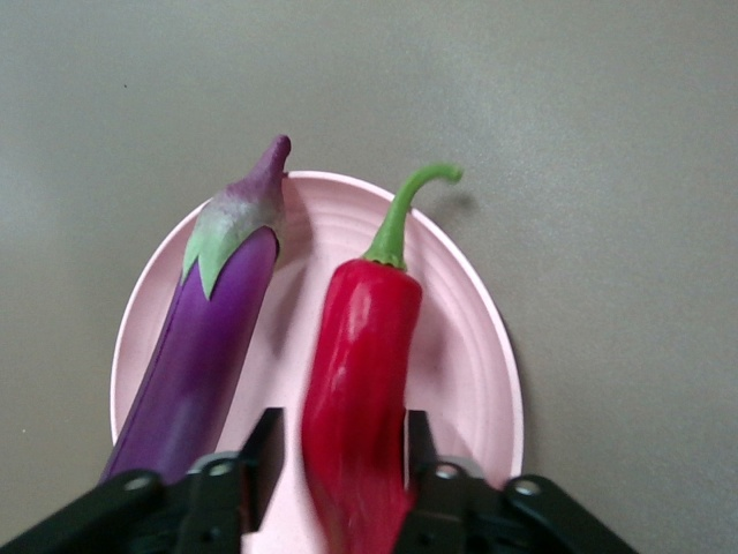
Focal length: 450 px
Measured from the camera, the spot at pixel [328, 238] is 0.205 m away.
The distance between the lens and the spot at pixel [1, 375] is 0.303 m.
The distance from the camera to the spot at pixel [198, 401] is 0.176 m.
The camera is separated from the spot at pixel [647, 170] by 0.164 m.
